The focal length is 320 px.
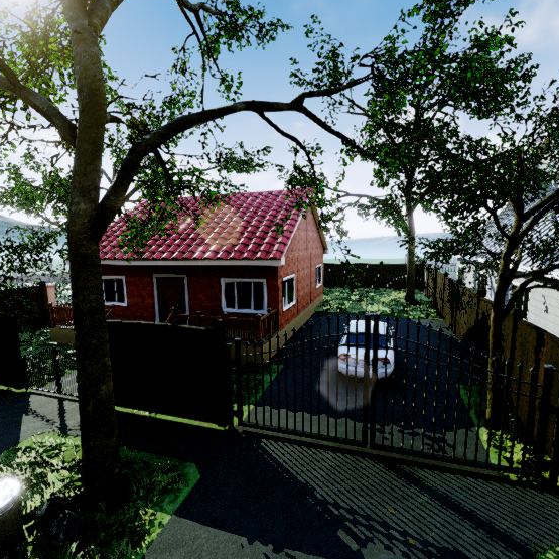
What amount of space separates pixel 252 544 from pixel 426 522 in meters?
2.76

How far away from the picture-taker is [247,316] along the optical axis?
13260 millimetres

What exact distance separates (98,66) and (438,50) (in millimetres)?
6571

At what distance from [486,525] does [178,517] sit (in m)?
4.92

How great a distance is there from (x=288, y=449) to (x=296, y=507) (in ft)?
4.98

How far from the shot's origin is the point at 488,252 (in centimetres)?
843

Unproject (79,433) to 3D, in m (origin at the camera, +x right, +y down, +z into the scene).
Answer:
(-4.79, 3.69, 7.46)

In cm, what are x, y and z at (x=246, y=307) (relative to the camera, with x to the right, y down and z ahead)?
(-138, 120, 1325)

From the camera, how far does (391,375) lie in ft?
32.1

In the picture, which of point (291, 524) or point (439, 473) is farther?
point (439, 473)

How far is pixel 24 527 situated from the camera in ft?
16.4

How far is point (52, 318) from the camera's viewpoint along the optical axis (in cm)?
1401

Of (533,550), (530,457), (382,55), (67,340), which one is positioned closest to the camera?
(533,550)

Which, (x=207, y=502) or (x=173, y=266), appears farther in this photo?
(x=173, y=266)

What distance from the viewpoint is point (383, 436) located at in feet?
21.5

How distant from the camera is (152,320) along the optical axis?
14749mm

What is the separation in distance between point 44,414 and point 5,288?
11.4ft

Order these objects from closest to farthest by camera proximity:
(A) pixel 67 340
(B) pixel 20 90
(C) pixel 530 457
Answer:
(B) pixel 20 90, (C) pixel 530 457, (A) pixel 67 340

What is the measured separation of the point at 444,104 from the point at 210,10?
15.7m

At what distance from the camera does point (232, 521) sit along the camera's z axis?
5.05 metres

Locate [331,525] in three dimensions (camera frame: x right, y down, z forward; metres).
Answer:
(0.83, 3.91, 4.95)

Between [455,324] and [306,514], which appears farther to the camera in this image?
[455,324]

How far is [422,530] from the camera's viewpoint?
4.85 meters
